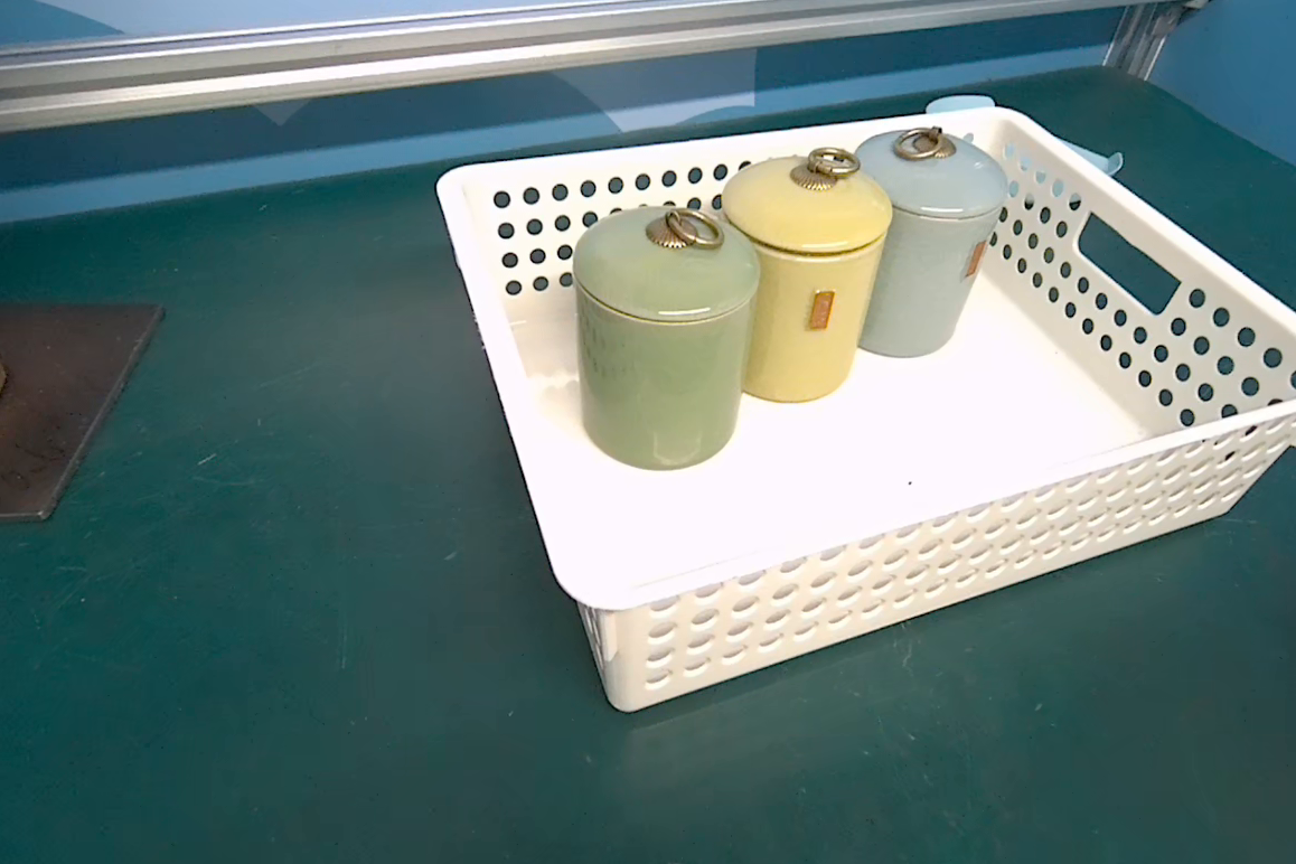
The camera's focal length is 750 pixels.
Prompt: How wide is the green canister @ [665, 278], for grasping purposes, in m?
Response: It measures about 0.073 metres.

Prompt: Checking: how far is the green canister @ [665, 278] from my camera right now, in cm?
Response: It's about 29.7 centimetres away.

